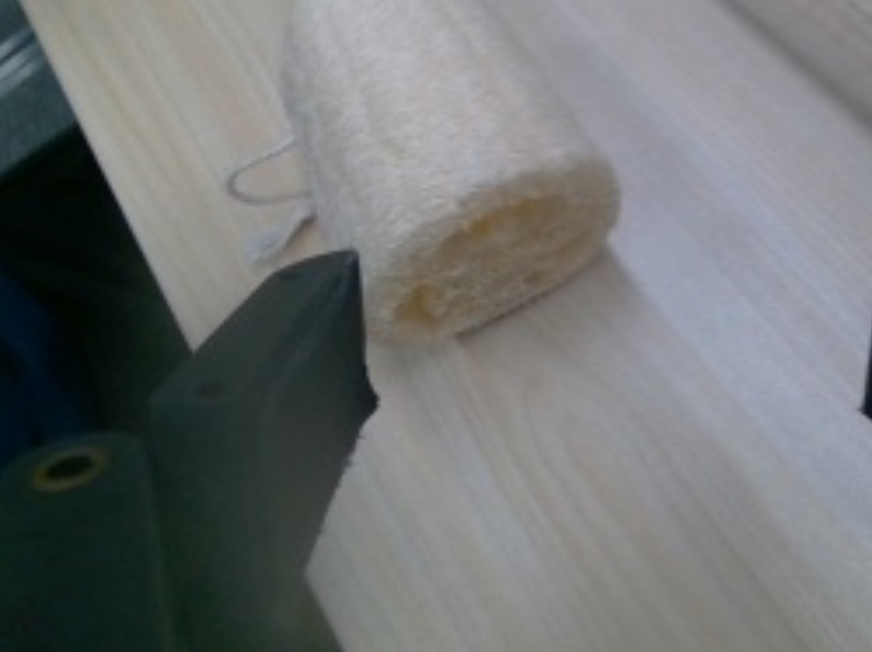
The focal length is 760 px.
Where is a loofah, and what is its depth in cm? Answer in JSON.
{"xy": [437, 148], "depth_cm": 14.9}
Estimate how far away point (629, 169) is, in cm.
20.8
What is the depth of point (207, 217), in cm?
23.0
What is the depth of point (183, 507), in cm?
6.5
